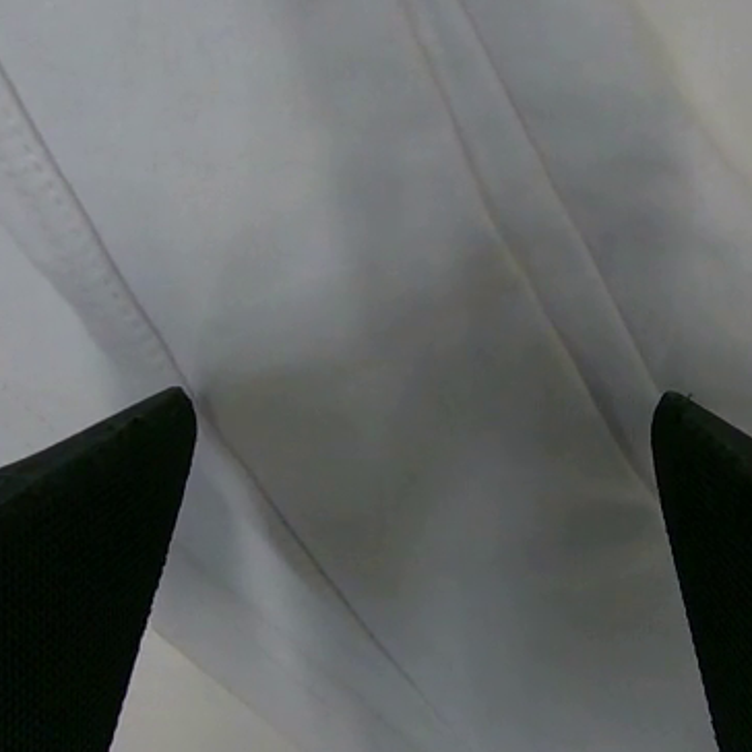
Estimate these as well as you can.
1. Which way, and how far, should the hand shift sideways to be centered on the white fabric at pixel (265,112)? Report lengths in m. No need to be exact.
0.03 metres left, more or less.
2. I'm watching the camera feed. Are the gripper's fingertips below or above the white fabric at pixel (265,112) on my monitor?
In the 2D image, the gripper's fingertips are below the white fabric at pixel (265,112).
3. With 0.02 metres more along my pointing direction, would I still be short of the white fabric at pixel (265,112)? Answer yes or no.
Yes
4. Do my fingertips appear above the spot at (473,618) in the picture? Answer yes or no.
Yes.
